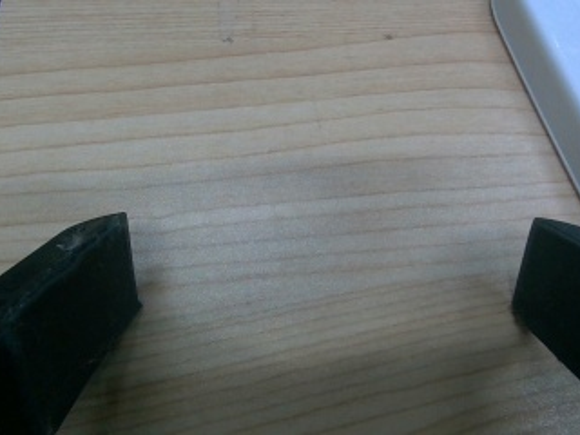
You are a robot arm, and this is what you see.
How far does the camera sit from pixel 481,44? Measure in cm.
approximately 13.4 cm
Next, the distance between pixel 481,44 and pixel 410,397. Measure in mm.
approximately 116 mm
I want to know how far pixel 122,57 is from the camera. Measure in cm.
approximately 13.0 cm
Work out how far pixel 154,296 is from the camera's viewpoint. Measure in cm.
approximately 9.7 cm
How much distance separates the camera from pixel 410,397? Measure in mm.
approximately 88 mm
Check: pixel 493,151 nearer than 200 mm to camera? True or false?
true
